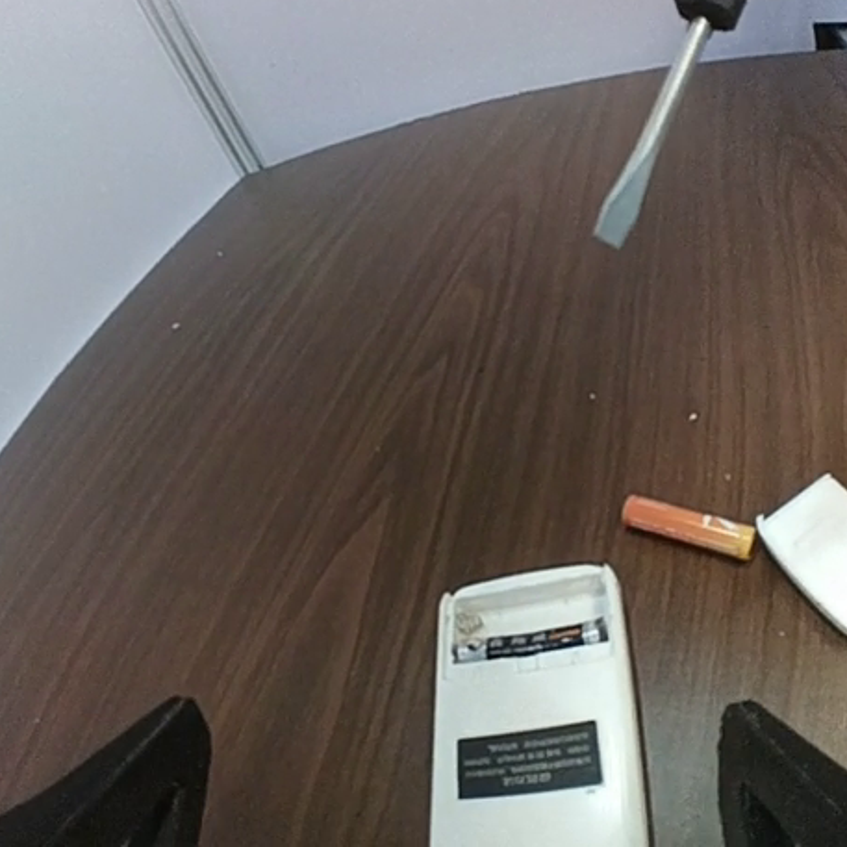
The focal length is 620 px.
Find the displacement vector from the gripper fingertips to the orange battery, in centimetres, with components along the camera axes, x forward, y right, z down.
(8.1, 7.6, -1.9)

